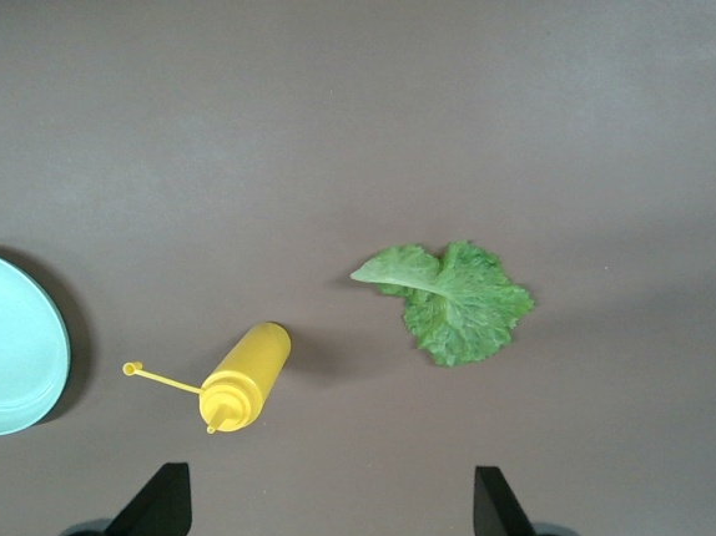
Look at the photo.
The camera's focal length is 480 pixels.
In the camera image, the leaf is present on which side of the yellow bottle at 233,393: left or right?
right

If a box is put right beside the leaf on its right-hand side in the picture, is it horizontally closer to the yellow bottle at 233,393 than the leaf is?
no

